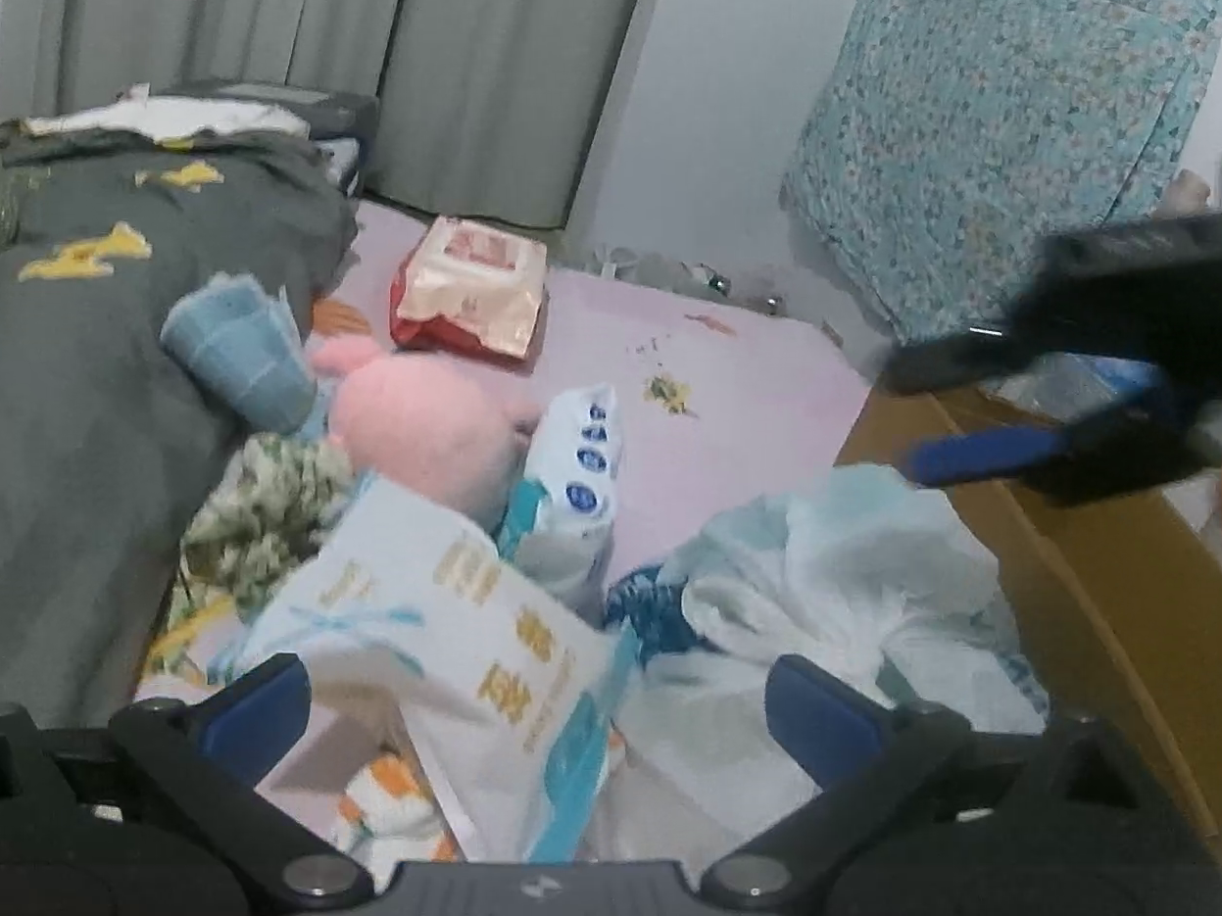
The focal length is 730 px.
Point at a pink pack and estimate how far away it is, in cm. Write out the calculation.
Location: (473, 294)
Edges: (397, 278), (545, 297)
Apparent span = sqrt((545 - 397)^2 + (297 - 278)^2) = 149 px
Actual span: about 11.2 cm
Distance = focal length * actual span / apparent span = 730 * 11.2 / 149 = 54.9 cm
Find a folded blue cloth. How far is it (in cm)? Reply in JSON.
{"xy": [238, 353], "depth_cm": 33.6}
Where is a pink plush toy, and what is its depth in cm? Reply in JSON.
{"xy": [424, 431], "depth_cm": 31.6}
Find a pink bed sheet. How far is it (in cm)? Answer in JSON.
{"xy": [738, 382], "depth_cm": 64.3}
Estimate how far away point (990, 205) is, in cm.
125.1
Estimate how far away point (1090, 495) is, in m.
0.24
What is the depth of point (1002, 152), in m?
1.20
